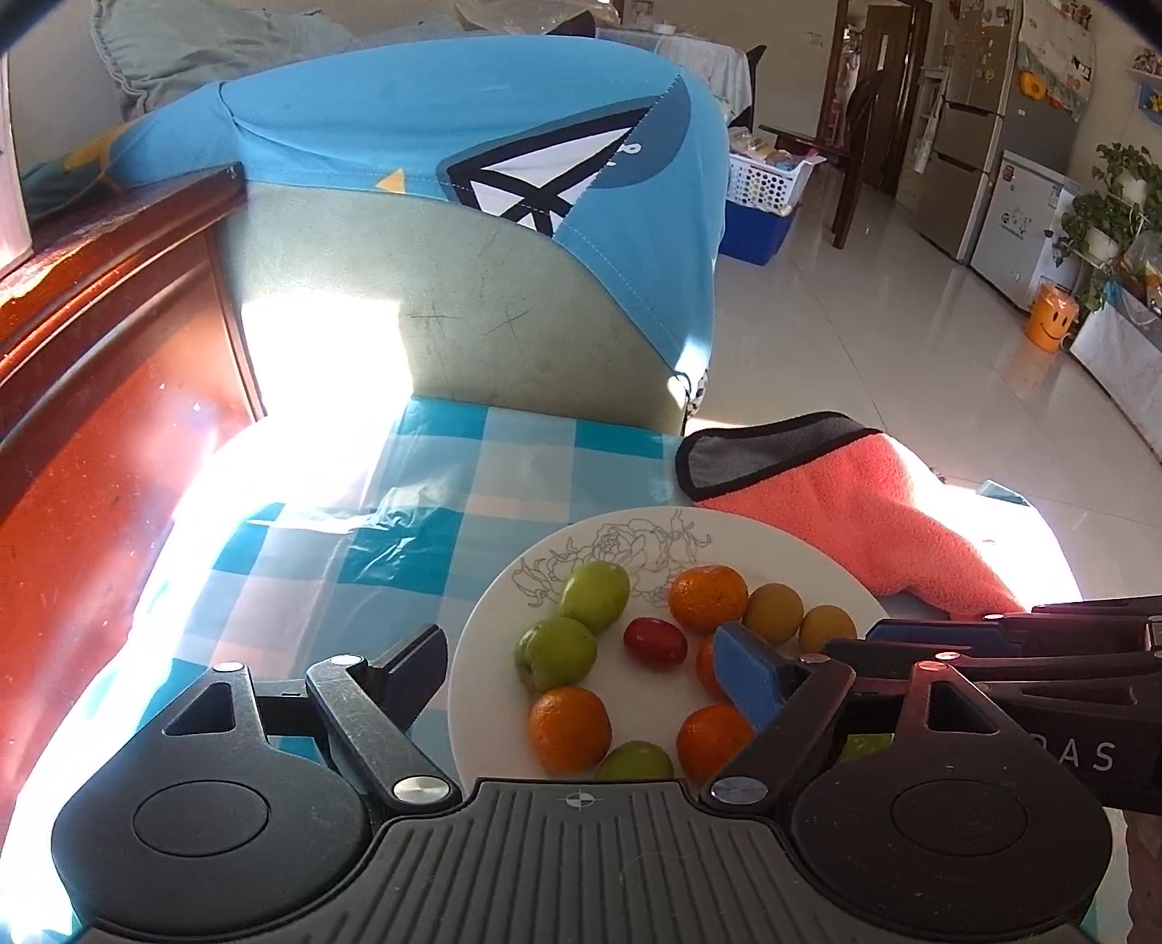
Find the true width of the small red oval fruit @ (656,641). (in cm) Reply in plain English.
Measured across, the small red oval fruit @ (656,641) comes to 2.8 centimeters.
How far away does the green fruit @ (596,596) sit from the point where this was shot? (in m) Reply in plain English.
From the viewpoint of this photo, the green fruit @ (596,596) is 0.224 meters away.
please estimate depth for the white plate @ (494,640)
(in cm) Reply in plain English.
The distance from the camera to the white plate @ (494,640) is 21.9 centimeters.
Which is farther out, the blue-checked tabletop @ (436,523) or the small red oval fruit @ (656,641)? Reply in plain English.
Looking at the blue-checked tabletop @ (436,523) and the small red oval fruit @ (656,641), the one further back is the blue-checked tabletop.
